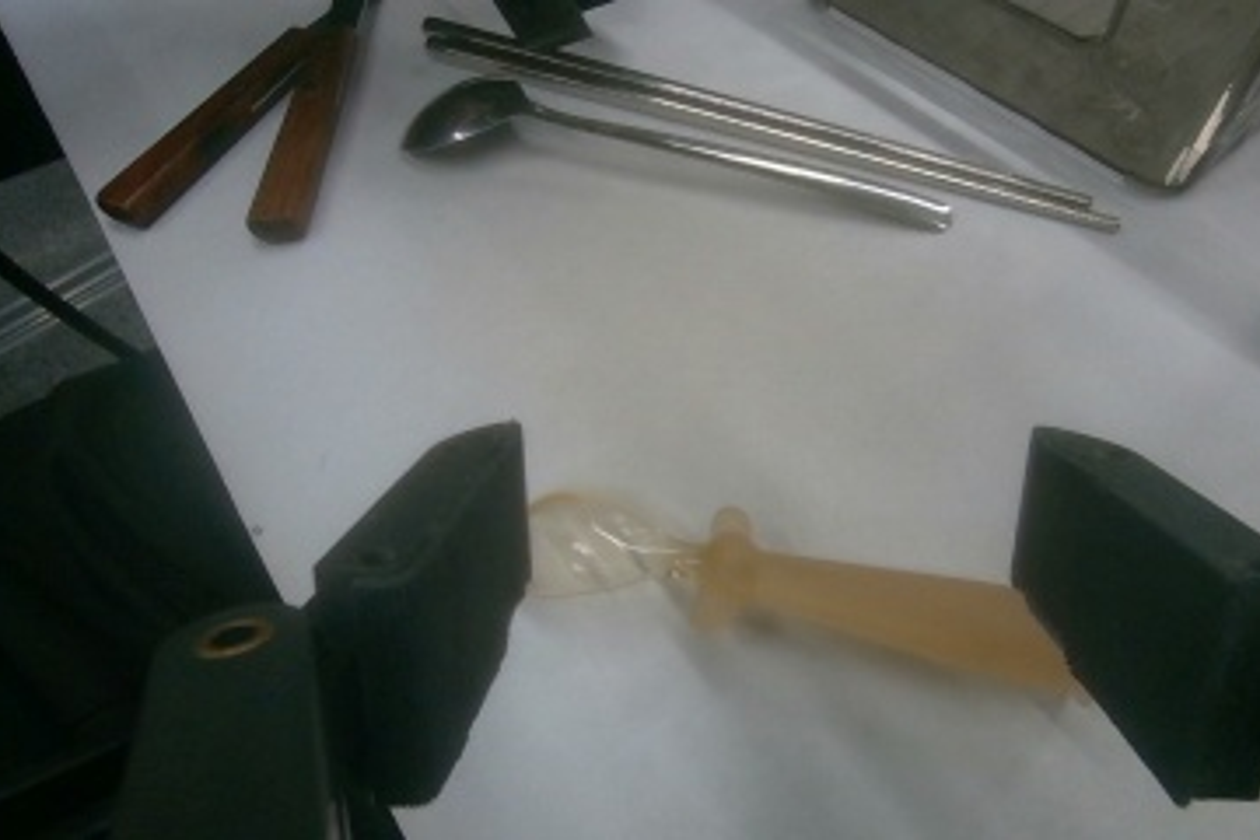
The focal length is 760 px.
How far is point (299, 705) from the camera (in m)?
0.056
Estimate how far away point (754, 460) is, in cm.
18.4
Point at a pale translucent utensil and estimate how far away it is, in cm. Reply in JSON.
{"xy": [957, 621], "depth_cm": 14.8}
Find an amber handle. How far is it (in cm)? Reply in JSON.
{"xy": [134, 201], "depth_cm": 24.1}
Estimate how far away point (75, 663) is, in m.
0.224
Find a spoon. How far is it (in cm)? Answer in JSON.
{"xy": [477, 106], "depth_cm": 24.4}
